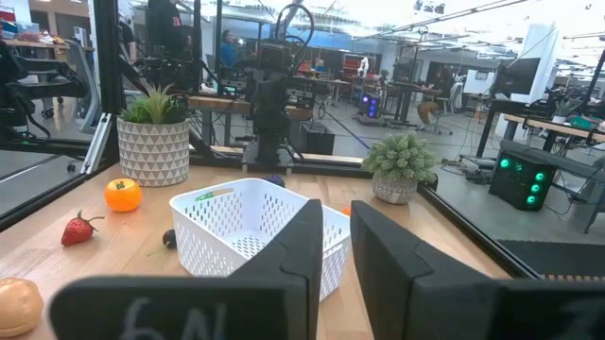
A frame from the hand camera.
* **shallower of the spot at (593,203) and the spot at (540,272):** spot at (540,272)
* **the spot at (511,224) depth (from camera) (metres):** 2.75
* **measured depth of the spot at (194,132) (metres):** 0.73
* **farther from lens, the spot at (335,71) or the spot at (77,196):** spot at (335,71)
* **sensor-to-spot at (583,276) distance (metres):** 2.01
